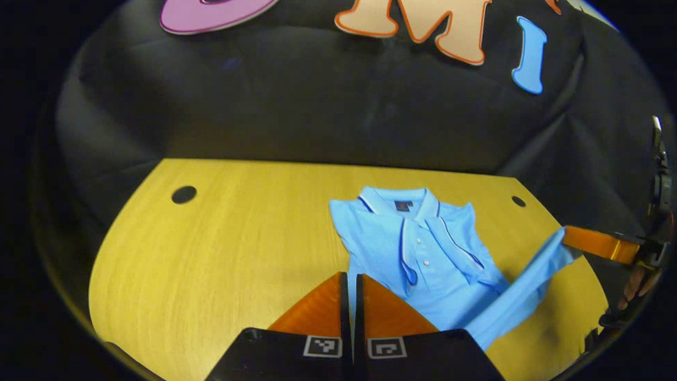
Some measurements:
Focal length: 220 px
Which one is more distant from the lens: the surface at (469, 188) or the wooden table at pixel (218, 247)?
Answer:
surface at (469, 188)
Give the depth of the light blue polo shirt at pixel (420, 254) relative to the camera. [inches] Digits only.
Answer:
12.1
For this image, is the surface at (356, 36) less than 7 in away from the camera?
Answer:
no
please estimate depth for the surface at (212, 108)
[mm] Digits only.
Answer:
351
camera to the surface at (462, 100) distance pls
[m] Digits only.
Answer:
0.397
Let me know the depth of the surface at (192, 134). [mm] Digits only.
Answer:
384
